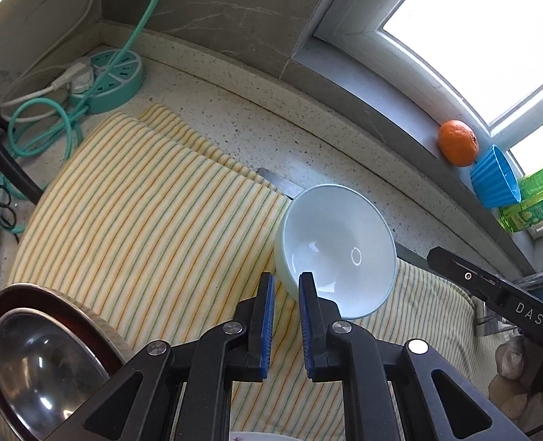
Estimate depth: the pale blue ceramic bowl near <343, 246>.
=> approx. 21.7 cm
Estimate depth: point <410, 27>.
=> approx. 25.7 cm
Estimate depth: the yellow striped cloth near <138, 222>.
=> approx. 19.3 cm
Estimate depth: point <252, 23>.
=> approx. 23.2 cm
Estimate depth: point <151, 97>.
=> approx. 27.8 cm
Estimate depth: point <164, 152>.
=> approx. 22.5 cm
